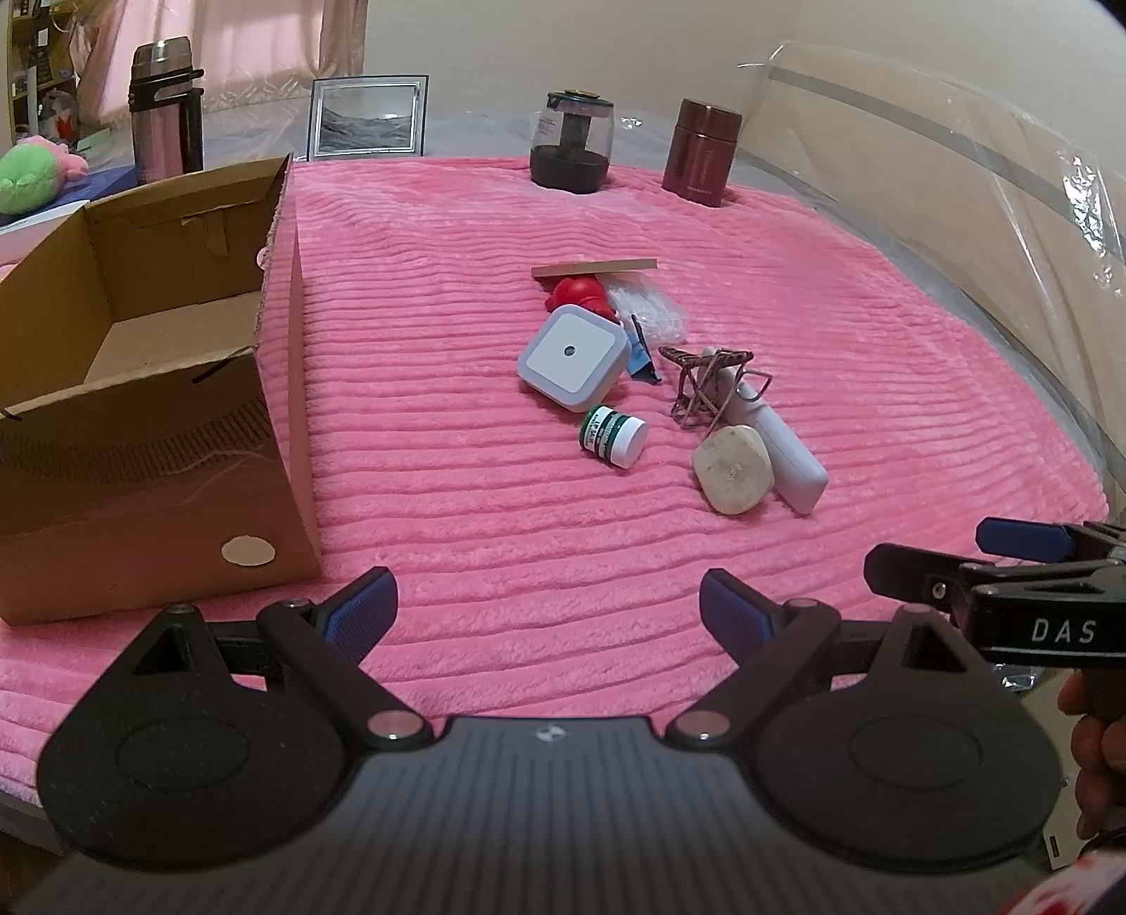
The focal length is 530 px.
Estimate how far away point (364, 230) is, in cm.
52.6
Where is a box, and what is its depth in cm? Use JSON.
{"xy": [141, 451], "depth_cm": 14.6}
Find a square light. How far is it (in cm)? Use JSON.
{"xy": [572, 357], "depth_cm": 34.5}
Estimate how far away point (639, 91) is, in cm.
134.1
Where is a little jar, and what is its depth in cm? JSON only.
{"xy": [614, 437], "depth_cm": 30.6}
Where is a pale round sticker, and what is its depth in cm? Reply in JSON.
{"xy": [247, 551], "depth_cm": 19.9}
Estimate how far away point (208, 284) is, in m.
0.392
